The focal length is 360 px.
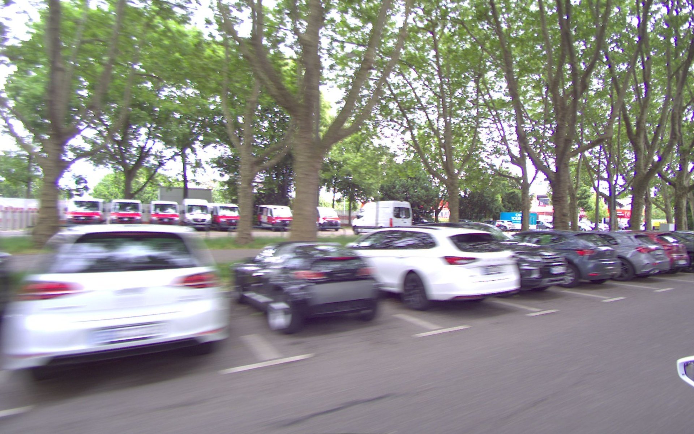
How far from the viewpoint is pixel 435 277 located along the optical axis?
5948 millimetres

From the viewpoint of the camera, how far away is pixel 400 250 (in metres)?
6.61

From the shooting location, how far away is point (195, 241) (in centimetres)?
373

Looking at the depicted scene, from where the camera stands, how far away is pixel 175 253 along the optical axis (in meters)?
3.48

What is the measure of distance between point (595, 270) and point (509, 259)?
3.97 metres

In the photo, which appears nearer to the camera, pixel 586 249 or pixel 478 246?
pixel 478 246

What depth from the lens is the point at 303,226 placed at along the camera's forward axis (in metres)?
10.2

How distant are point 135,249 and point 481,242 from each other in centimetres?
498

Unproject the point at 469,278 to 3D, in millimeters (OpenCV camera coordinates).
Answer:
(1923, 901, 5705)

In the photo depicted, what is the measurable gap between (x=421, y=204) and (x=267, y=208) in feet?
69.7

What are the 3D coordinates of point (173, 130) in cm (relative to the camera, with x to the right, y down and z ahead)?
(-1328, -648, 2687)

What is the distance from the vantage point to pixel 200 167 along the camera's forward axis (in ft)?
150

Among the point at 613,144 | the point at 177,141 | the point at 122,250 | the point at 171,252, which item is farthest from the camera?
the point at 613,144

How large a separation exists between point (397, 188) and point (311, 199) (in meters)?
35.8

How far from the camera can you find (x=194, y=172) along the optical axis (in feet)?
149

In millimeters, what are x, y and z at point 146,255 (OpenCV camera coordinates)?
(-1905, 322, 3335)

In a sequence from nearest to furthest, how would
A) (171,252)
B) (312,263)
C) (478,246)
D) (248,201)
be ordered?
1. (171,252)
2. (312,263)
3. (478,246)
4. (248,201)

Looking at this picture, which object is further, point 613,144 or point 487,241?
point 613,144

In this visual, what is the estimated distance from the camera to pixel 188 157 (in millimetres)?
42174

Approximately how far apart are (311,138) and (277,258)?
19.3ft

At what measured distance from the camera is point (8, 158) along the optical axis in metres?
34.9

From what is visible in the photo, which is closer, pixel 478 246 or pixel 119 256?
pixel 119 256

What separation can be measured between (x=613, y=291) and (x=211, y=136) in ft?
98.0
